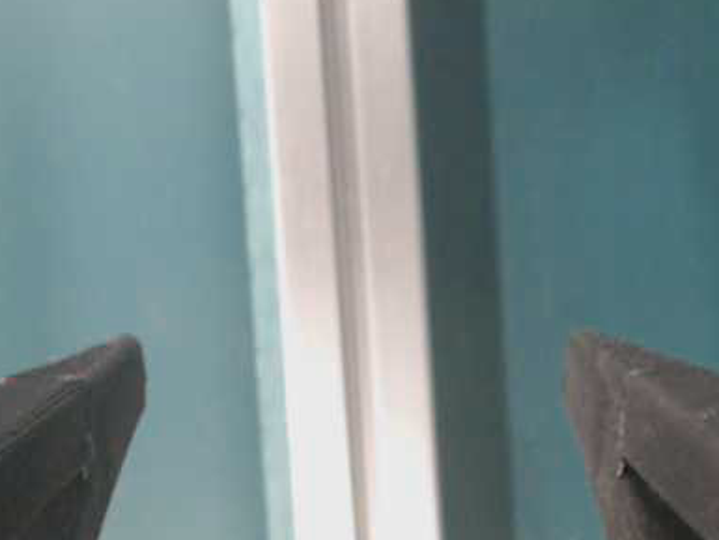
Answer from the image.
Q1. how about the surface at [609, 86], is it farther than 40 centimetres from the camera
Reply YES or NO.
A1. NO

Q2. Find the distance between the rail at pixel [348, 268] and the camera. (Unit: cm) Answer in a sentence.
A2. In camera coordinates, the rail at pixel [348, 268] has a depth of 24.6 centimetres.

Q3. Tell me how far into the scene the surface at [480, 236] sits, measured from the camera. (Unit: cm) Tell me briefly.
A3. The surface at [480, 236] sits 30.4 centimetres from the camera.

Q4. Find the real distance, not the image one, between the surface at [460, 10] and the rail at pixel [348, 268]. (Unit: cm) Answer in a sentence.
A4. The segment joining the surface at [460, 10] and the rail at pixel [348, 268] has a length of 8.8 centimetres.

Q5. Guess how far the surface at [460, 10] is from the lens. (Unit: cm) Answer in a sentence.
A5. The range from the camera to the surface at [460, 10] is 30.0 centimetres.

